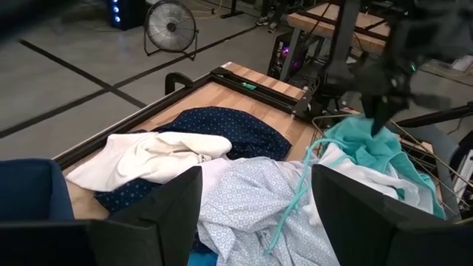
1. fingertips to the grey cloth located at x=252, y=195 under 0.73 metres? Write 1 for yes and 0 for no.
1
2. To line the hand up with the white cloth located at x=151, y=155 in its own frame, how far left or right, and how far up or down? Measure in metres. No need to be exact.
left by 0.17 metres; down by 0.13 metres
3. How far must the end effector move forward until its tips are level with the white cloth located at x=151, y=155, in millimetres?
313 millimetres
